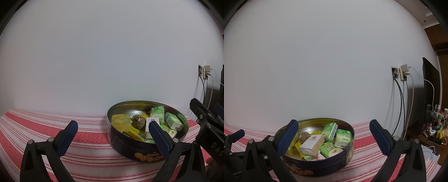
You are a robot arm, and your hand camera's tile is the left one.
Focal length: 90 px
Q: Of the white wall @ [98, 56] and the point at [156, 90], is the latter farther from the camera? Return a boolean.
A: true
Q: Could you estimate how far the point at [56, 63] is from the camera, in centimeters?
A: The camera is 26.1 cm from the point at [56, 63].
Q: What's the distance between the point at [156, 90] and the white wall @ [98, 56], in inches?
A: I'd say 10.6 in.
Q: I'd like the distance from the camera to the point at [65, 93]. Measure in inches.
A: I'd estimate 11.9 in.
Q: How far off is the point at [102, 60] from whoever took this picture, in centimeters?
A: Roughly 27.9 cm from the viewpoint.
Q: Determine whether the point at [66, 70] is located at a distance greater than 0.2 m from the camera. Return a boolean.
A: true
